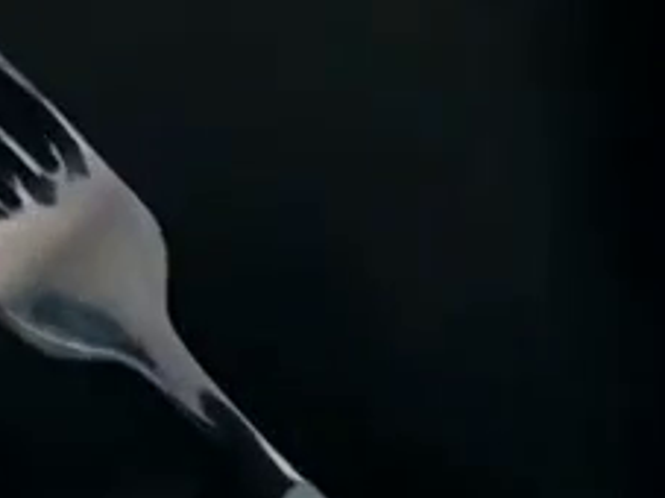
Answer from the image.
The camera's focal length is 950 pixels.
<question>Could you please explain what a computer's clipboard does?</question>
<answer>It temporarily holds content you have copied or cut so that you can paste it elsewhere.</answer>
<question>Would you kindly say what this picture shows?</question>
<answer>The picture shows part of a silver-coloured metal fork against a dark background.</answer>
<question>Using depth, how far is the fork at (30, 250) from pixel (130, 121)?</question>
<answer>18 mm</answer>
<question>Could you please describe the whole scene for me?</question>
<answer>A shiny, silver-coloured fork lies diagonally on the left side of the view, with its tines cut off by the left edge and its handle running down towards the bottom. The rest of the scene is a very dark, nearly black background with nothing else clearly visible.</answer>
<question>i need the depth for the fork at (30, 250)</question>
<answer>100 mm</answer>
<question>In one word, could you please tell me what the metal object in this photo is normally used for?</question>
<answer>Eating</answer>
